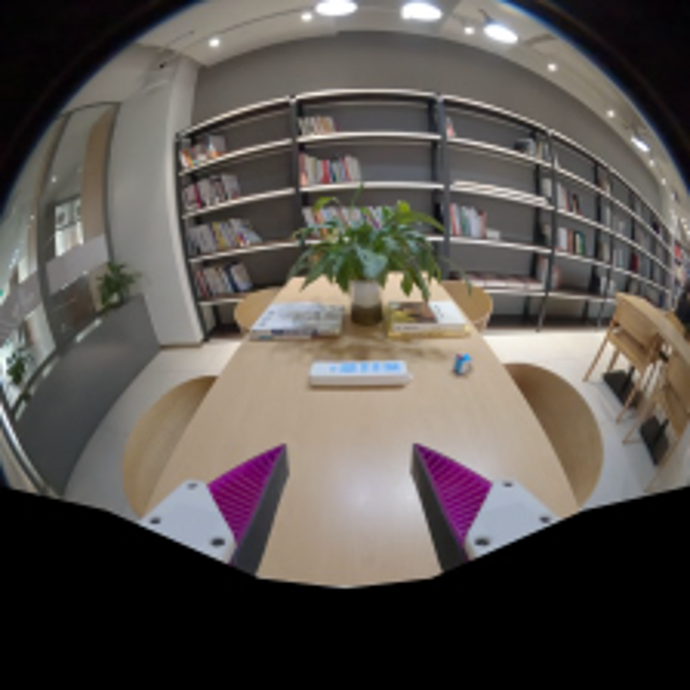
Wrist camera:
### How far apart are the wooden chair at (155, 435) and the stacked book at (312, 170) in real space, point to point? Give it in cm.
~192.5cm

